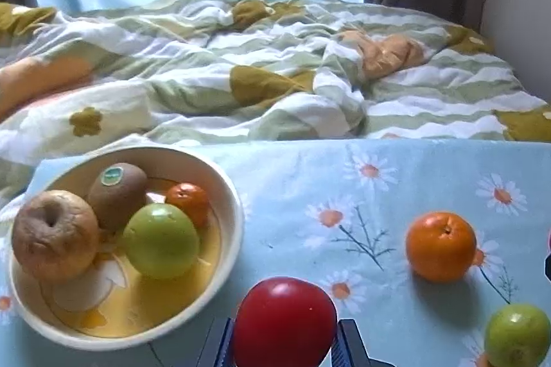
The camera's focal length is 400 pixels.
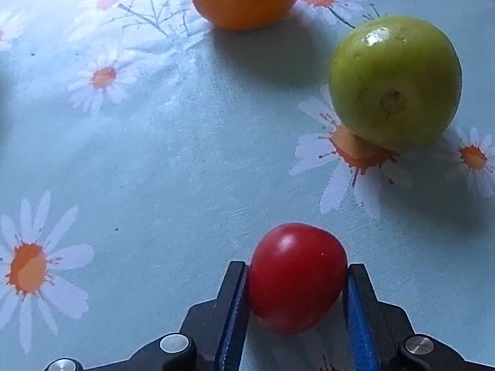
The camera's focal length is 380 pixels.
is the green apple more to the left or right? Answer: right
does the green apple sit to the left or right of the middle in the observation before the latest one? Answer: left
